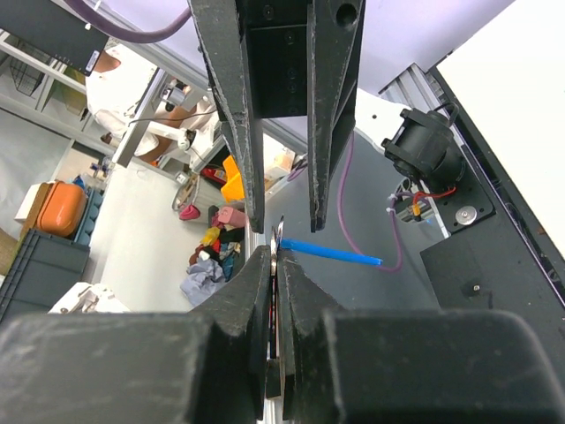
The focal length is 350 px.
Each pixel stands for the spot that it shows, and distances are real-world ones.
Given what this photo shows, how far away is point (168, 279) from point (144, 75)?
156.8 cm

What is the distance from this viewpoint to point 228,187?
102.2 cm

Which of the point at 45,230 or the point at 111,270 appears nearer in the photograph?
the point at 45,230

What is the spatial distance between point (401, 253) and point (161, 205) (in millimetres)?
2506

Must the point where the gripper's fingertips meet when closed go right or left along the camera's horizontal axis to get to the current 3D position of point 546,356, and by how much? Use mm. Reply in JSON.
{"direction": "right", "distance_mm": 27}

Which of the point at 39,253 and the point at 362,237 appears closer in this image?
the point at 362,237

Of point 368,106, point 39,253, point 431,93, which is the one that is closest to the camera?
point 368,106

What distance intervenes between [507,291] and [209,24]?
458mm

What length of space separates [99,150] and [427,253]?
2.967 metres

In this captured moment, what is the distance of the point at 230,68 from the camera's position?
137 millimetres

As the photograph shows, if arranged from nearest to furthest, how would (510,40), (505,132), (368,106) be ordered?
(368,106) < (505,132) < (510,40)

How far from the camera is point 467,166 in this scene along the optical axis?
0.526m

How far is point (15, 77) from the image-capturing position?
2.301 m

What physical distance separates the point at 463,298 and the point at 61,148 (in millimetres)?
3058

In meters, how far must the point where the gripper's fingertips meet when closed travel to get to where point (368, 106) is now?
0.384

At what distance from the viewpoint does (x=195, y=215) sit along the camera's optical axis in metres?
2.797

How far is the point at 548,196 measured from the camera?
43.3 centimetres

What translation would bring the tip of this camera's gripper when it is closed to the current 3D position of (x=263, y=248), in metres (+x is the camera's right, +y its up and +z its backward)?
(-0.004, 0.003, 0.007)

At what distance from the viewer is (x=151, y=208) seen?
2696 mm

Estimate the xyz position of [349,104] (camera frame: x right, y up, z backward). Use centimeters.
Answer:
(3.6, 5.5, -18.1)

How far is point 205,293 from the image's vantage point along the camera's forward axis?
7.875 feet

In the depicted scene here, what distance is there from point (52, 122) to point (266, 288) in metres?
3.082

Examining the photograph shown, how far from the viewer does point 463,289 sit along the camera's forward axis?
467mm

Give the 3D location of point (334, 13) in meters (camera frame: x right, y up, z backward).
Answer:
(0.020, 0.075, -0.131)

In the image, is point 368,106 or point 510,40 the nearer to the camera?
point 368,106

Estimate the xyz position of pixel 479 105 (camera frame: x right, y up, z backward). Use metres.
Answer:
(0.323, 0.171, -0.558)

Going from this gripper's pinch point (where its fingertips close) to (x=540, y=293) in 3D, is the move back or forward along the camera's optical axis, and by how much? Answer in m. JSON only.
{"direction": "forward", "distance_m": 0.251}
